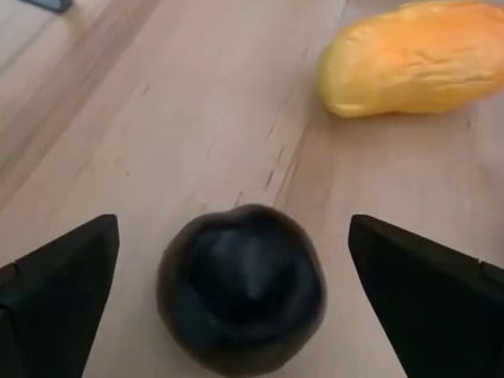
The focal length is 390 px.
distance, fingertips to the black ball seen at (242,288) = 1.8 cm
